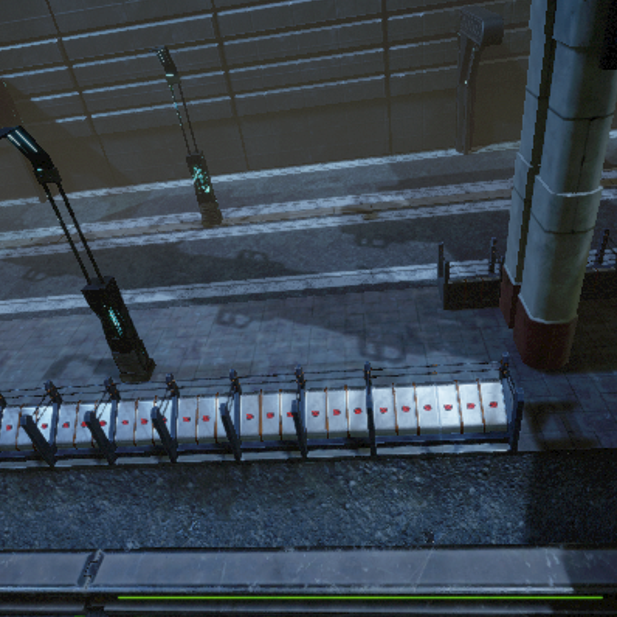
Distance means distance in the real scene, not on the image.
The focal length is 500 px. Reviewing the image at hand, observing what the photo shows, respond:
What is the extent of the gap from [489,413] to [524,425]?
78cm

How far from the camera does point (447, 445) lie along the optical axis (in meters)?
8.50

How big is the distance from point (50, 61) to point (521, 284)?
1899 centimetres

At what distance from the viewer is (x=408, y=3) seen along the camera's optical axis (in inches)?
667

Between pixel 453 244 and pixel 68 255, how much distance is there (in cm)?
1256

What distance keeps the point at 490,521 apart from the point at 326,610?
9.85 feet

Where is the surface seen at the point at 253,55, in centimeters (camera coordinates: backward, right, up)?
(-1819, -204, 938)

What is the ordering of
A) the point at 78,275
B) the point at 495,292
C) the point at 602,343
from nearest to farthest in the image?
the point at 602,343 → the point at 495,292 → the point at 78,275

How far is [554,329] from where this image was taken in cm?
892

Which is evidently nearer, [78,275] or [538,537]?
[538,537]

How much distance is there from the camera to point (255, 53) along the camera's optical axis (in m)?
18.2

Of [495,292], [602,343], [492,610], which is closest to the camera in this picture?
[492,610]

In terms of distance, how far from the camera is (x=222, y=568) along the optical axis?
7741 millimetres

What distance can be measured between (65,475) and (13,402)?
9.16 feet

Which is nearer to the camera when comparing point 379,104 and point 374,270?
point 374,270

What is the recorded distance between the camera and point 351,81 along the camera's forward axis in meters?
18.5

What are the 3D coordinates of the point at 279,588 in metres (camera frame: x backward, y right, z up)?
(-7.38, -0.42, -4.12)

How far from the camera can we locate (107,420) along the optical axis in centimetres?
940

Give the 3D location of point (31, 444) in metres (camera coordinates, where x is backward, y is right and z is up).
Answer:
(-9.49, -5.28, -2.58)

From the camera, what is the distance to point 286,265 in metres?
14.2

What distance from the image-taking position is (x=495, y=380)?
8.60 meters

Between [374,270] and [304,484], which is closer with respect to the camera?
[304,484]

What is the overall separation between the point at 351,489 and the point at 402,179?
12.6 metres
